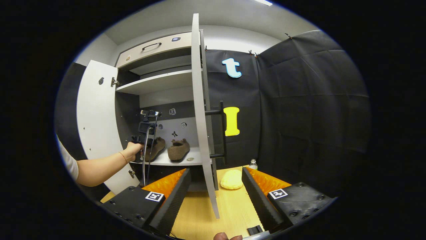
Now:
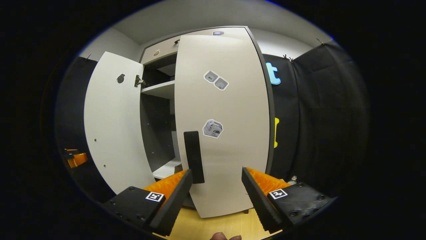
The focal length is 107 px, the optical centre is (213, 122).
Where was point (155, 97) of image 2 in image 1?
[127, 94]
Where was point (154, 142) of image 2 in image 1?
[127, 132]
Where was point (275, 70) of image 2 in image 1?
[237, 64]
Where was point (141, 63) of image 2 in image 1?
[116, 67]
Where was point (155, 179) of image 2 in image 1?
[130, 163]
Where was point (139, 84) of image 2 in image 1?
[114, 84]
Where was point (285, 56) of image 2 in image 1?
[250, 51]
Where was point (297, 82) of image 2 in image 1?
[259, 75]
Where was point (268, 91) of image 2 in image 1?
[204, 83]
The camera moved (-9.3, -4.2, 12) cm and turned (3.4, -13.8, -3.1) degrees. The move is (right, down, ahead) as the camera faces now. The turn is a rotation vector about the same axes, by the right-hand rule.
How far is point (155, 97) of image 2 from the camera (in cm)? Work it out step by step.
Match in image 1: (127, 94)
Lens distortion: too large to triangulate
Estimated depth ≈ 49.4 cm
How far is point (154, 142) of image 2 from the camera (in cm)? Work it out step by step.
Match in image 1: (127, 132)
Lens distortion: too large to triangulate
Estimated depth ≈ 47.0 cm
